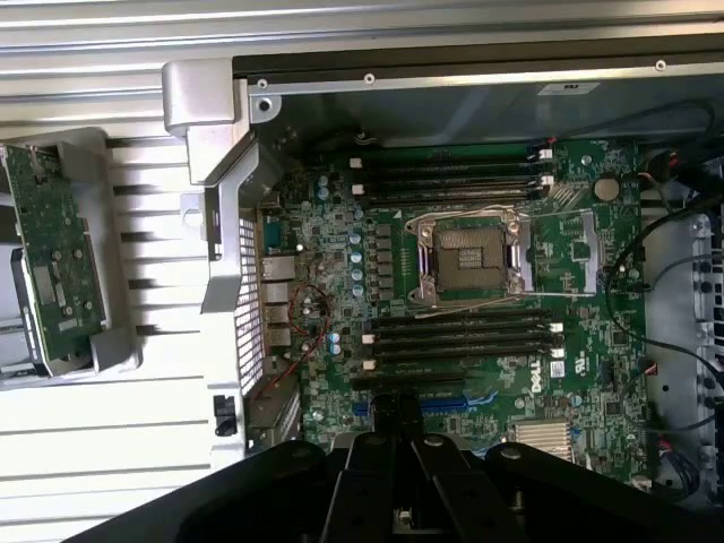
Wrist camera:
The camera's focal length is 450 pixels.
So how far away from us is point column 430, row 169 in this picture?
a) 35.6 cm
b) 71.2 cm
a) 35.6 cm
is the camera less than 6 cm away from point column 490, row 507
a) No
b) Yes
a) No
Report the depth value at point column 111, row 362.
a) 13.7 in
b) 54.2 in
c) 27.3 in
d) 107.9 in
a) 13.7 in
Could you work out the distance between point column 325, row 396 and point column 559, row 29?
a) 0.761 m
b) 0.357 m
b) 0.357 m
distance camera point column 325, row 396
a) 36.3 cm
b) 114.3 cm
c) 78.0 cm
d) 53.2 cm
a) 36.3 cm
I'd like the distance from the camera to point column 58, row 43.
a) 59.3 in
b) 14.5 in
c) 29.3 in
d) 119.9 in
b) 14.5 in
